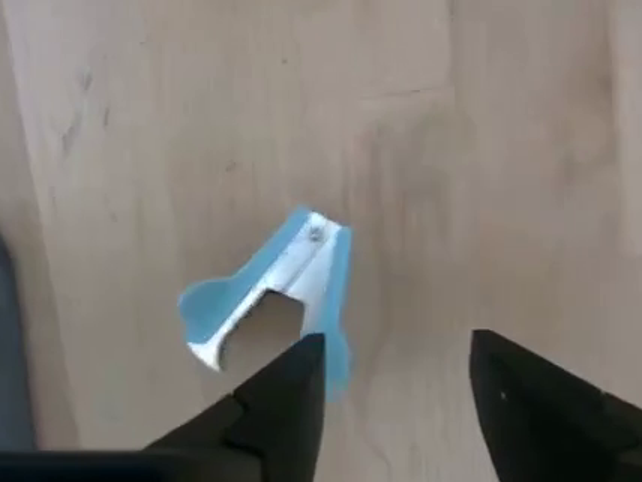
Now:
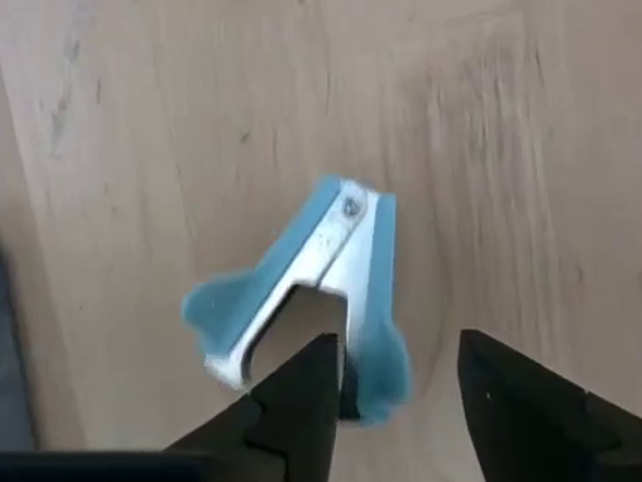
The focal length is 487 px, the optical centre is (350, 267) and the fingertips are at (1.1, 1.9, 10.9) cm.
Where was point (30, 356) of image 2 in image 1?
[29, 340]
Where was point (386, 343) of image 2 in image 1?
[334, 338]
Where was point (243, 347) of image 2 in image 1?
[221, 337]
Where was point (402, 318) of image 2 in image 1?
[350, 319]
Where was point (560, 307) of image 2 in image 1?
[470, 316]
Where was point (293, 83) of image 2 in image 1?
[273, 127]
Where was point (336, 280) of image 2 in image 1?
[300, 288]
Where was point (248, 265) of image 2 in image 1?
[230, 271]
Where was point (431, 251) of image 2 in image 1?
[375, 268]
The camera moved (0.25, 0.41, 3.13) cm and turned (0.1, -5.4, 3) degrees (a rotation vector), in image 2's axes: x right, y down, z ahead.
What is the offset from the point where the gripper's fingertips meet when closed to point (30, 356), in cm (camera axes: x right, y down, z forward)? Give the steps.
Match in image 1: (29, 340)
Lens distortion: small
Without the rotation = (29, 340) rotated by (-0.1, 5.4, -3) degrees = (95, 352)
Disparity in x = 95 - 30 = 65 px
Pixels from centre = 95 - 350 = -255 px
Depth = (focal length · move right - pixels from centre · move ahead) / disparity = (487 · 0.25 - (-255) · 3.13) / 65 = (121.75 - (-798.15)) / 65 = 919.9 / 65 = 14.2 cm
Right of the camera = (x - centre x) · depth / focal length = (30 - 350) · 14.2 / 487 = -9.3 cm
Down from the camera = (y - centre y) · depth / focal length = (356 - 267) · 14.2 / 487 = 2.6 cm
Offset = (right, down, depth) - fingertips = (-9.3, 2.6, 14.2) - (1.1, 1.9, 10.9) = (-10.4, 0.7, 3.3) cm
Between the fingers? no
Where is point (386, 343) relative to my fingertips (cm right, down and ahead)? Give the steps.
Match in image 1: (334, 338)
Lens distortion: small
Without the rotation = (334, 338) rotated by (-0.1, 5.4, -3) degrees = (384, 339)
Disparity in y = 339 - 343 = -4 px, too small to triangulate
Depth ≈ 10.7 cm
Right of the camera = (x - centre x) · depth / focal length = (386 - 350) · 10.7 / 487 = 0.8 cm
Down from the camera = (y - centre y) · depth / focal length = (343 - 267) · 10.7 / 487 = 1.7 cm
Offset = (right, down, depth) - fingertips = (0.8, 1.7, 10.7) - (1.1, 1.9, 10.9) = (-0.3, -0.2, -0.2) cm
Between the fingers? yes
